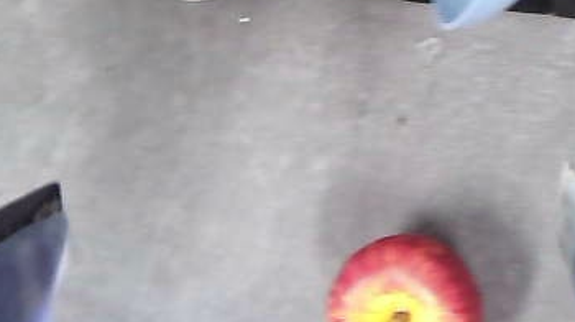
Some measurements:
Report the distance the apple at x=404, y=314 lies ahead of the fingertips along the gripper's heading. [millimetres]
To be level with the apple at x=404, y=314, the gripper must still advance 149mm.
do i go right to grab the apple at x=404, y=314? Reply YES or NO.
YES
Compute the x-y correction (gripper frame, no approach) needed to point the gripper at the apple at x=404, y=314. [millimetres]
Aligning the claw with the apple at x=404, y=314 in the end effector's frame takes 39mm right and 150mm down.
